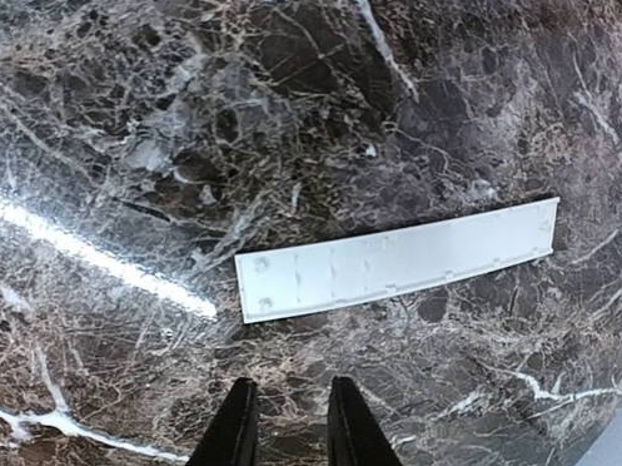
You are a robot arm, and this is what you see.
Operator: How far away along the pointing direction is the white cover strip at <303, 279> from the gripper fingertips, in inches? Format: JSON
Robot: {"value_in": 2.5}
